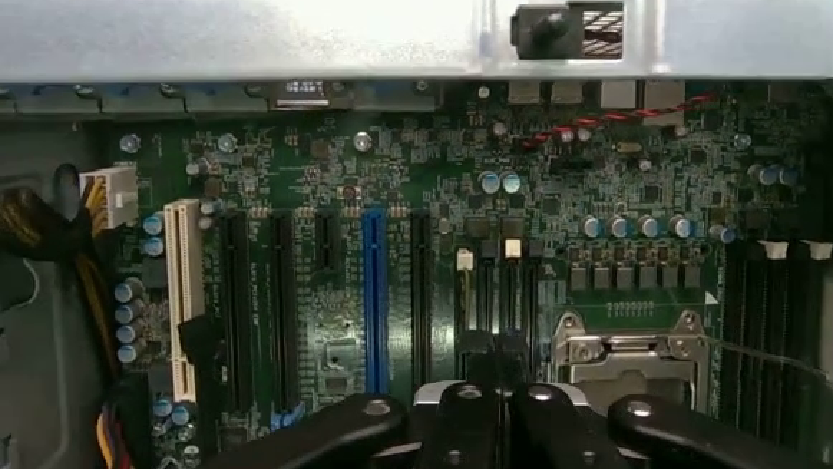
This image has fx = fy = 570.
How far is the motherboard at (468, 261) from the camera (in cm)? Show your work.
Real size ~ 30.7 cm
Endpoints: (121, 303), (798, 223)
Size in pixels = sqrt((798 - 121)**2 + (303 - 223)**2) = 682 px
Distance from the camera = focal length * real size / size in pixels = 570 * 30.7 / 682 = 25.7 cm
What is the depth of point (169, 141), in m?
0.24
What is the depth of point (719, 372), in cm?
26.5
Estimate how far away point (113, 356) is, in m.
0.25
